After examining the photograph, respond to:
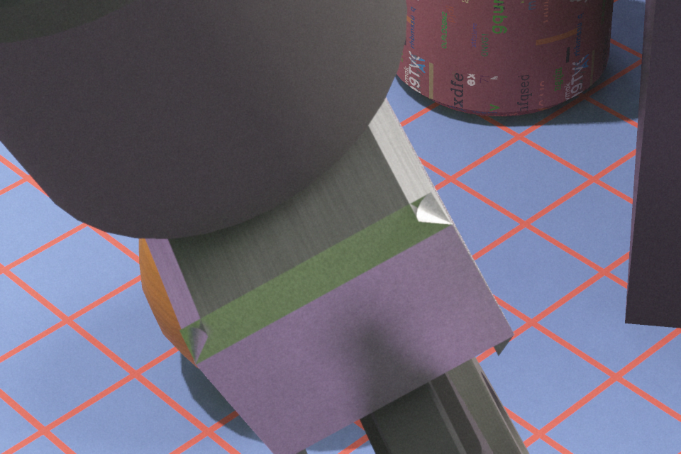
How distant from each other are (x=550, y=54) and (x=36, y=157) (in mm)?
385

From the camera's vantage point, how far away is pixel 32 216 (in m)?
0.609

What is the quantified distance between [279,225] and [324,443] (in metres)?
0.268

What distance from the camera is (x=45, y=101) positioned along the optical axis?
243 mm

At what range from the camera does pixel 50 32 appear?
230mm

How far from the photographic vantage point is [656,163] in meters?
0.526

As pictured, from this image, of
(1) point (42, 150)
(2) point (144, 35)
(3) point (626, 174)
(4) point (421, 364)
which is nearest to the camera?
(2) point (144, 35)

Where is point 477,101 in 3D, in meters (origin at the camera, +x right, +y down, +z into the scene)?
(0.045, -0.042, 0.636)

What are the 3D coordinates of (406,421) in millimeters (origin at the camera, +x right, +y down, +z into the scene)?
(10, 30, 291)

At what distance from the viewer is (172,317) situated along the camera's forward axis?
20.25 inches

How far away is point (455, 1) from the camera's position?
614 millimetres

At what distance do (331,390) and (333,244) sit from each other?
2.9 centimetres

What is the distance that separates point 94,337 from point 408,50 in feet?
0.502

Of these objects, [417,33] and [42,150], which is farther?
[417,33]

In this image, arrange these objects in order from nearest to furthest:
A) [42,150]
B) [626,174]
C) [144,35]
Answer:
1. [144,35]
2. [42,150]
3. [626,174]

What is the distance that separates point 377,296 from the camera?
26.8 centimetres

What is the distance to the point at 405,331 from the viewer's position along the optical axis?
27.7 cm

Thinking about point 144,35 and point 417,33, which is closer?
point 144,35

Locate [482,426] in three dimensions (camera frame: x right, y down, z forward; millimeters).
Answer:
(28, 39, 376)

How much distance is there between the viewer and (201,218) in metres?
0.264

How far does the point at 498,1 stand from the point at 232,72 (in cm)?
37.5

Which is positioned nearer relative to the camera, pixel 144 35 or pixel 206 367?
pixel 144 35

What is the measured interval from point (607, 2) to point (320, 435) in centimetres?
37.3
